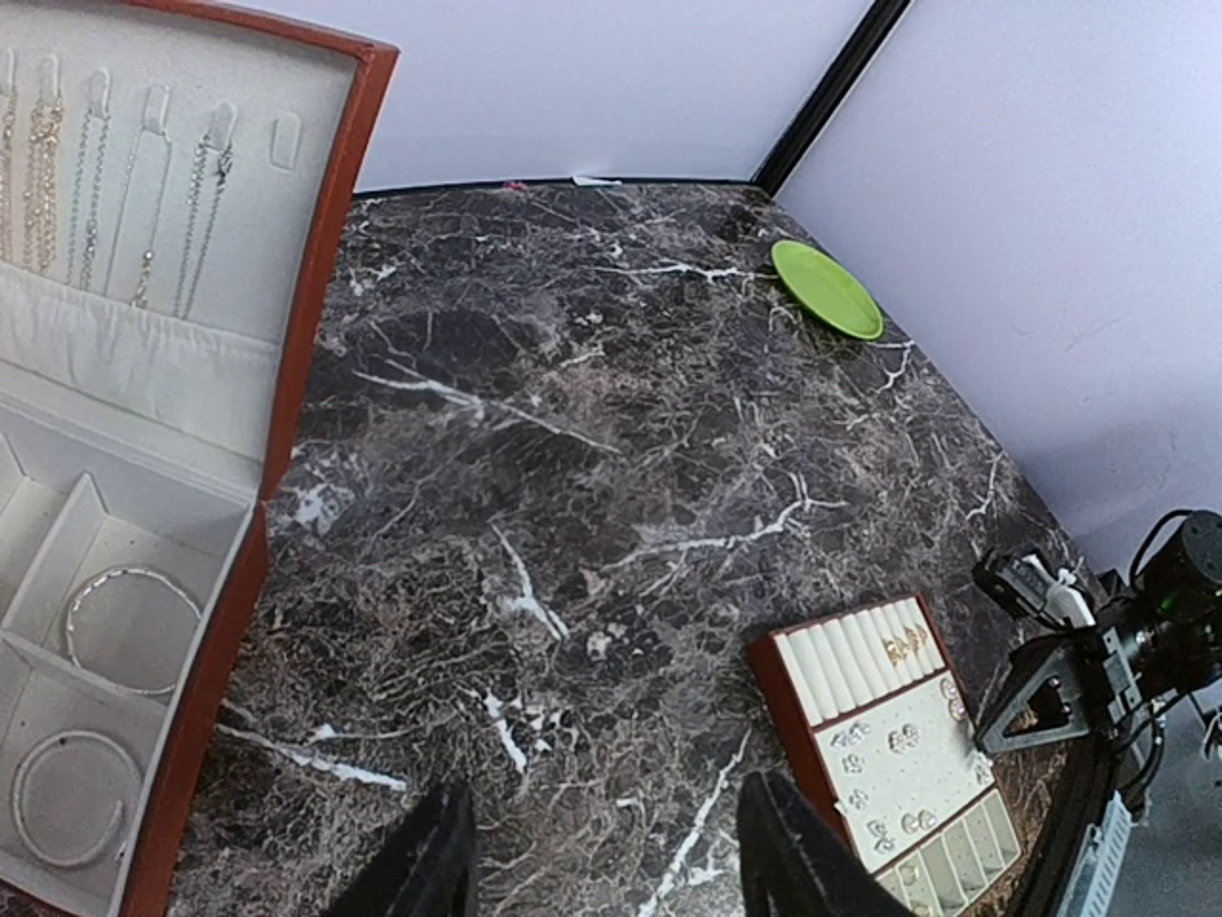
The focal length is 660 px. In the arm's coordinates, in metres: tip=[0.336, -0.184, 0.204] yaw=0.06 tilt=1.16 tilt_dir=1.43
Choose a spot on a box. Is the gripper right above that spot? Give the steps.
Box: pixel (184, 138)
Where the gripper would land: (415, 868)
Gap right in the image ≈ -0.143 m
Gap up in the image ≈ 0.171 m
Image right, in the arm's axes = (cos(yaw), sin(yaw)) = (cos(0.06), sin(0.06)) = (0.998, 0.060)
Image up, in the arm's axes = (-sin(yaw), cos(yaw)) = (-0.060, 0.998)
Move = gap right * image right + gap up * image up = -0.143 * (0.998, 0.060) + 0.171 * (-0.060, 0.998) = (-0.153, 0.162) m
Goal = tip + move = (0.336, -0.184) + (-0.153, 0.162) = (0.183, -0.022) m
Length of the move = sqrt((-0.153)^2 + 0.162^2) = 0.223 m
Lined up (within 0.02 m)? 0.223 >= 0.02, so no
